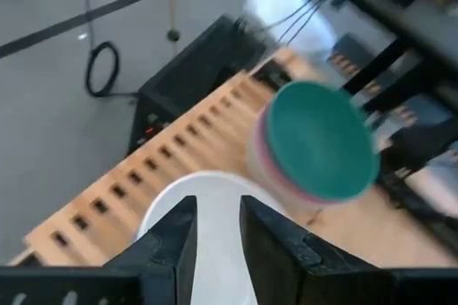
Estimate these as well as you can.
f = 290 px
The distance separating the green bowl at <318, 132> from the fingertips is 0.300 meters.
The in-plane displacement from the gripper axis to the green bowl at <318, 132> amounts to 0.146 meters to the right and 0.035 meters down.
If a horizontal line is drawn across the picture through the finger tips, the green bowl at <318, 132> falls above it.
